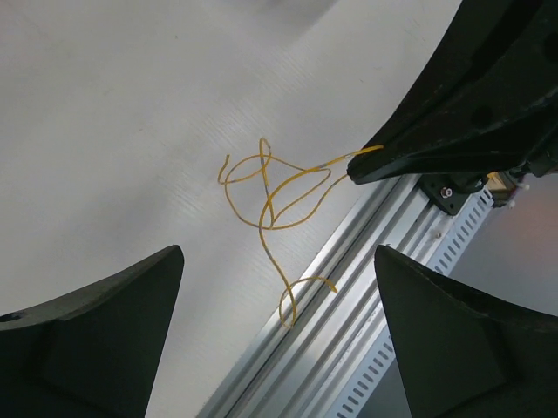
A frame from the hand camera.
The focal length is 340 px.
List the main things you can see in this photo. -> A tangled thin wire, black gripper parts, a pale tabletop, a metal rail and a slotted strip.
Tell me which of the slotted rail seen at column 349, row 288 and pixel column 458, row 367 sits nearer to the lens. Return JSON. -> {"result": "pixel column 458, row 367"}
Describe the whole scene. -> A thin orange-yellow wire lies loosely tangled over a pale work surface, with part of it at the tip of a black gripper reaching in from the upper right. Two dark fingers frame the bottom corners of the view. A silvery grooved rail and a slotted grey strip run diagonally along the edge of the surface.
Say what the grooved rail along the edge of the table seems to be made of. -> Metal, probably aluminium
